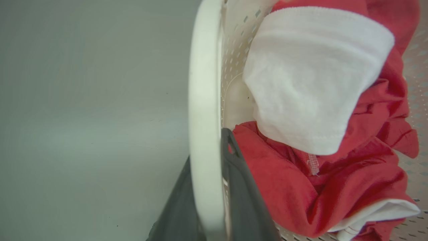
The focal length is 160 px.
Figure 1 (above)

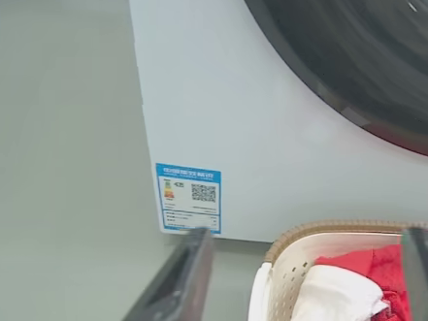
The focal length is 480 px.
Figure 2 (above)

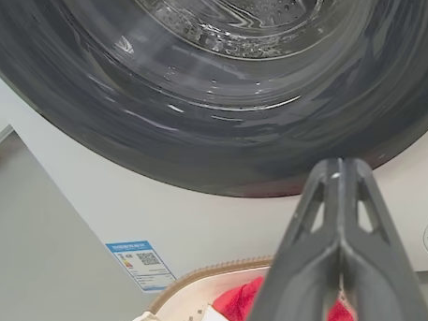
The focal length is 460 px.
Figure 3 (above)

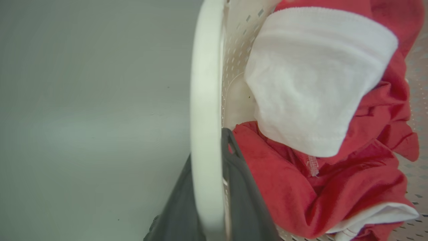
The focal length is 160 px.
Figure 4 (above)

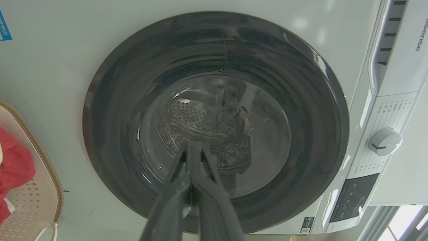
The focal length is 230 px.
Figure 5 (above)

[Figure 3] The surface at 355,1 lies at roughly 428 millimeters from the camera.
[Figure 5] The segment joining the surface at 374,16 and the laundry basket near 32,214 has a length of 711 millimeters.
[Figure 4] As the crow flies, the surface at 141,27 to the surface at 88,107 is 216 millimeters.
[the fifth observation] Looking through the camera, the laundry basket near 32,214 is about 417 millimeters away.
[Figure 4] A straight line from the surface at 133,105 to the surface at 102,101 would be 72 millimeters long.
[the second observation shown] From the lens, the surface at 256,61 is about 429 millimeters away.
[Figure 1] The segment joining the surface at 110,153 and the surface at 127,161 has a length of 44 millimeters.
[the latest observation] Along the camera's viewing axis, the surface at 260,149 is 488 millimeters out.
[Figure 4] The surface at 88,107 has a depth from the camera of 347 millimeters.
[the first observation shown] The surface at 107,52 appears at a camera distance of 361 millimeters.
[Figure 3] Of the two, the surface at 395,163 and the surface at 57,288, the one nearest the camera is the surface at 395,163.
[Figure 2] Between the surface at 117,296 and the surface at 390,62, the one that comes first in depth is the surface at 390,62.
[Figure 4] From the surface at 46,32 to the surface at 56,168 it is 303 millimeters.
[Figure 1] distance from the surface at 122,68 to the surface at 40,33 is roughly 208 millimeters
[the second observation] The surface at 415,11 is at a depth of 368 millimeters.
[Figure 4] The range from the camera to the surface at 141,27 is 369 millimeters.
